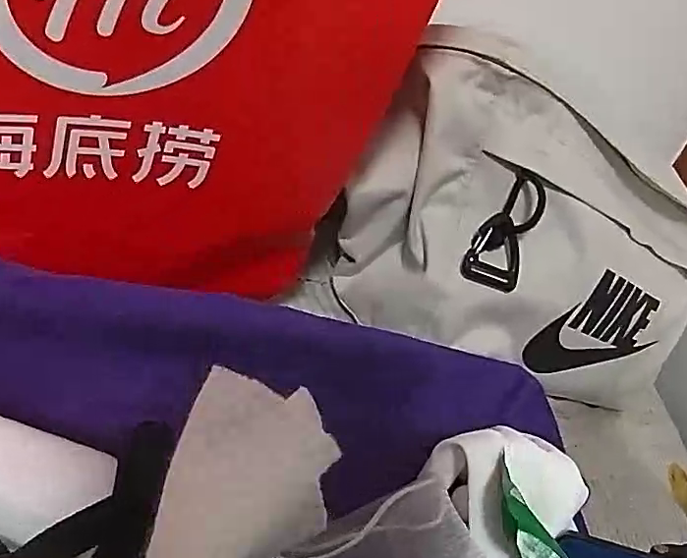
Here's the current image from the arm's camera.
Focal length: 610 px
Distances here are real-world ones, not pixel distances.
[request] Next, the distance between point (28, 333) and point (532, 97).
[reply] 26.5 cm
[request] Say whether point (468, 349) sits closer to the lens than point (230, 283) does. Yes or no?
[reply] no
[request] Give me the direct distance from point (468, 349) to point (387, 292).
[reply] 5.3 cm
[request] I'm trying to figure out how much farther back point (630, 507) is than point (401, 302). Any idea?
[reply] 5.1 cm
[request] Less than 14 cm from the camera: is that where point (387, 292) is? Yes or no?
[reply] no
